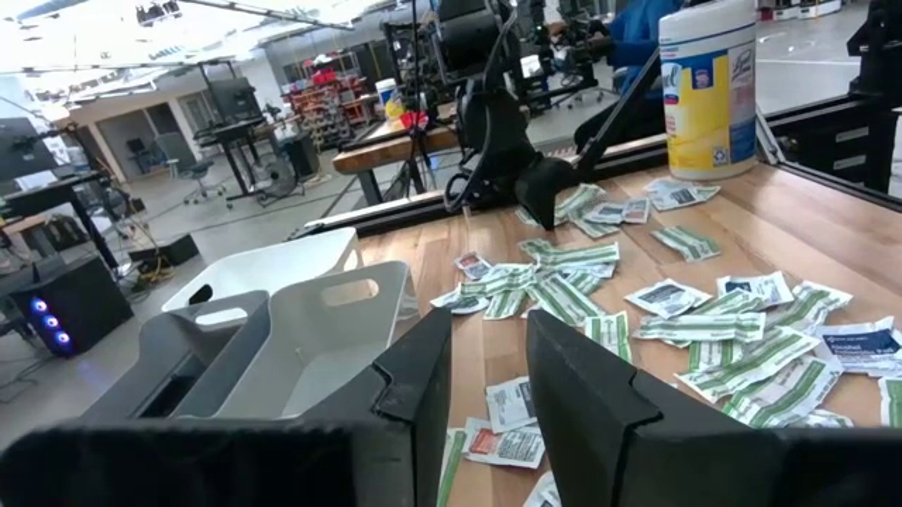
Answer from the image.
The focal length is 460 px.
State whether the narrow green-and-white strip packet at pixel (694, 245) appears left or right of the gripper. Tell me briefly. Easy: right.
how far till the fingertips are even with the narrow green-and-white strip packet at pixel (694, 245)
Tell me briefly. The narrow green-and-white strip packet at pixel (694, 245): 0.361 m.
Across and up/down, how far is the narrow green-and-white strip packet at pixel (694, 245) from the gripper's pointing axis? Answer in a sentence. The in-plane displacement from the gripper axis to the narrow green-and-white strip packet at pixel (694, 245) amounts to 0.241 m right and 0.095 m down.
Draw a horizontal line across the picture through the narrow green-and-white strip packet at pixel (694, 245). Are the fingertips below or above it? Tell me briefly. The fingertips appear below the narrow green-and-white strip packet at pixel (694, 245) in the picture.
